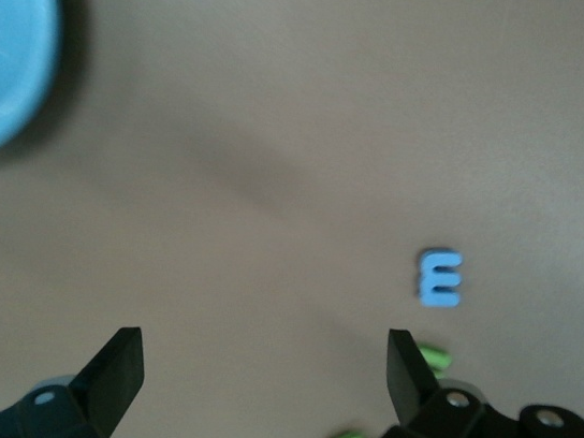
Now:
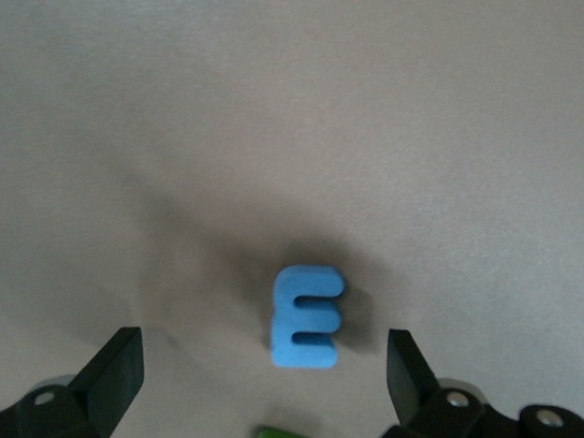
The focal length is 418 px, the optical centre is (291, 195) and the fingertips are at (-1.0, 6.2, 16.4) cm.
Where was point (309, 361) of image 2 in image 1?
[443, 302]
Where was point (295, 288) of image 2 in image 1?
[433, 262]
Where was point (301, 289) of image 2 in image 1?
[436, 262]
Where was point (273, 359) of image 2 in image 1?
[422, 302]
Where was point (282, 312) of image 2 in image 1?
[426, 276]
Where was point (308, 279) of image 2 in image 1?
[440, 257]
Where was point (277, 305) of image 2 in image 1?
[423, 271]
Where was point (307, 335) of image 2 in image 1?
[441, 288]
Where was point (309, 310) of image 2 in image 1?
[442, 274]
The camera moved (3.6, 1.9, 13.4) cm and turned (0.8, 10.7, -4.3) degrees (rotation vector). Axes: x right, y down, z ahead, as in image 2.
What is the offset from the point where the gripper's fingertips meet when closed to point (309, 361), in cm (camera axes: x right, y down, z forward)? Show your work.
Same point in image 1: (443, 302)
Lens distortion: small
Corrected for the turn = (443, 302) rotated by (-0.8, -10.7, 4.3) degrees = (352, 311)
Parallax in y = 311 − 361 = -50 px
Pixels from centre = 311 − 195 = 116 px
Depth = (focal length × move down − pixels from centre × move ahead) ÷ parallax = (418 × 1.9 − 116 × 13.4) ÷ (-50) = (794.2 − 1554.4) ÷ (-50) = -760.2 ÷ (-50) = 15.2 cm
Right of the camera = (x − centre x) × depth ÷ focal length = (309 − 291) × 15.2 ÷ 418 = 0.7 cm
Down from the camera = (y − centre y) × depth ÷ focal length = (361 − 195) × 15.2 ÷ 418 = 6.0 cm
From the fingertips = (right, down, depth) − fingertips = (0.7, 6.0, 15.2) − (-1.0, 6.2, 16.4) = (1.7, -0.2, -1.2) cm
Between the fingers? yes
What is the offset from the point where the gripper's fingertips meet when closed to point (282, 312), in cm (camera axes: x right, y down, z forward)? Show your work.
Same point in image 1: (426, 276)
Lens distortion: small
Corrected for the turn = (426, 276) rotated by (-0.8, -10.7, 4.3) degrees = (338, 285)
Parallax in x = 338 − 282 = 56 px
Pixels from centre = 338 − 291 = 47 px
Depth = (focal length × move right − pixels from centre × move ahead) ÷ parallax = (418 × 3.6 − 47 × 13.4) ÷ 56 = (1504.8 − 629.8) ÷ 56 = 875 ÷ 56 = 15.6 cm
Right of the camera = (x − centre x) × depth ÷ focal length = (282 − 291) × 15.6 ÷ 418 = -0.3 cm
Down from the camera = (y − centre y) × depth ÷ focal length = (312 − 195) × 15.6 ÷ 418 = 4.4 cm
From the fingertips = (right, down, depth) − fingertips = (-0.3, 4.4, 15.6) − (-1.0, 6.2, 16.4) = (0.7, -1.8, -0.8) cm
Between the fingers? no
